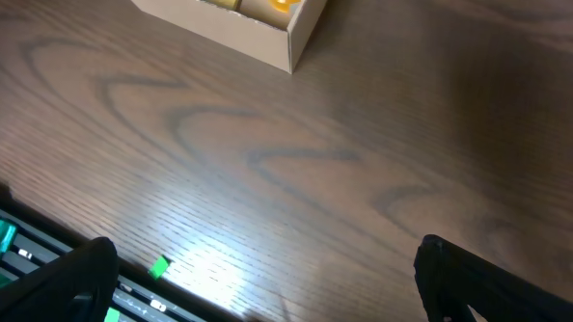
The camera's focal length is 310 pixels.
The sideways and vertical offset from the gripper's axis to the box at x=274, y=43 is 1.0 centimeters to the right and 4.0 centimeters up.
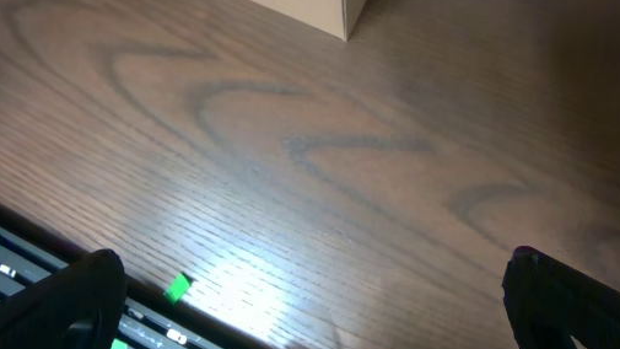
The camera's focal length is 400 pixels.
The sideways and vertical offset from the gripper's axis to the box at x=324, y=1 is 1.0 centimeters to the right and 4.1 centimeters up.
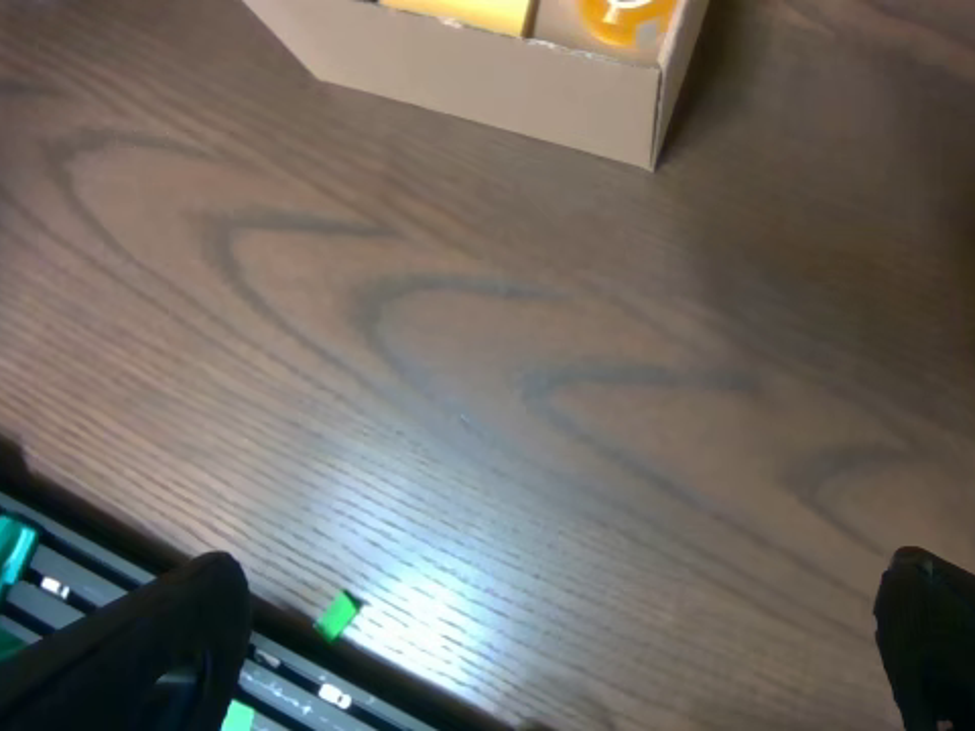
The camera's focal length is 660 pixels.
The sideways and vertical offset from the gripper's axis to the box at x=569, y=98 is 0.6 centimeters to the right and 5.7 centimeters up.
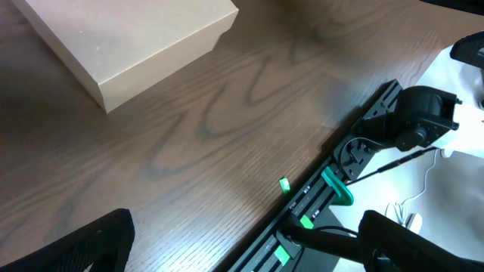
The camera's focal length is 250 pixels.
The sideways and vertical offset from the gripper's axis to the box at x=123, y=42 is 12.1 centimeters to the left and 4.9 centimeters up.
